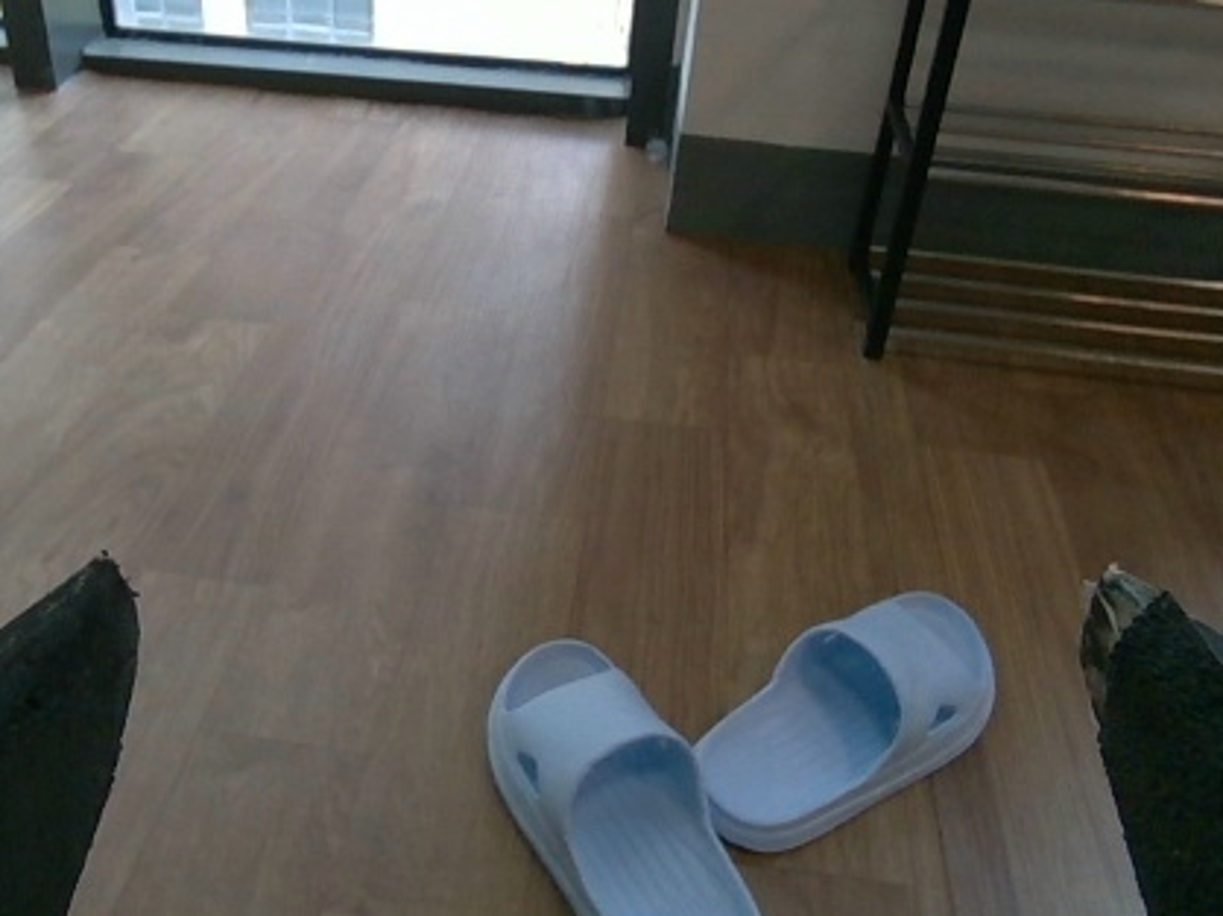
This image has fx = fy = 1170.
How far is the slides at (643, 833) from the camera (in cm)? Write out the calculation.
Actual size ≈ 9.5 cm
Endpoints: (560, 887), (705, 794)
Apparent size = sqrt((705 - 560)^2 + (887 - 794)^2) = 172 px
Depth = focal length * actual size / apparent size = 1170 * 9.5 / 172 = 64.6 cm
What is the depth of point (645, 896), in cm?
59.6
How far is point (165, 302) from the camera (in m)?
1.152
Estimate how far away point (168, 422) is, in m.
0.983
